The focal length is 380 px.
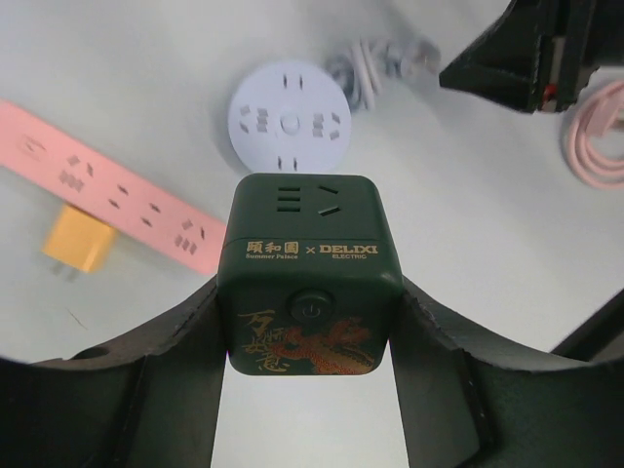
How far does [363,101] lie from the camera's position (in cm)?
34.6

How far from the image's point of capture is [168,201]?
11.91 inches

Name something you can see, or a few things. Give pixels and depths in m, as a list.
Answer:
- dark green cube [310,255]: 0.113 m
- round socket [290,121]: 0.312 m
- table [507,244]: 0.372 m

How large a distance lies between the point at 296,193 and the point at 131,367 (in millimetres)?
86

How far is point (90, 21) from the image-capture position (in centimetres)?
31.3

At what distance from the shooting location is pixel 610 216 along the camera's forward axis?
38.9cm

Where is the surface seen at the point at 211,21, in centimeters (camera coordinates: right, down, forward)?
(-8.7, -17.9, 32.6)

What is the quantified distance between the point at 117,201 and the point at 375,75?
0.245 metres

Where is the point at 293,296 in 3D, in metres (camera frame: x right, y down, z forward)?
(-0.006, 0.019, 0.112)

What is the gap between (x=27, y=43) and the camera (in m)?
0.306

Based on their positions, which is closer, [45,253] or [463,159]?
[45,253]

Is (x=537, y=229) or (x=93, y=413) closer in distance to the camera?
(x=93, y=413)

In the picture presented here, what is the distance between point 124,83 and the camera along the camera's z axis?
0.318 metres

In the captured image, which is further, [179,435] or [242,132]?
[242,132]

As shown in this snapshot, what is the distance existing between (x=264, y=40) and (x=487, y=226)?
270 millimetres

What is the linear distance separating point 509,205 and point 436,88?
0.440 ft

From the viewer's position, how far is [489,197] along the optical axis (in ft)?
1.204

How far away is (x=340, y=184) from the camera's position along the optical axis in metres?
0.145
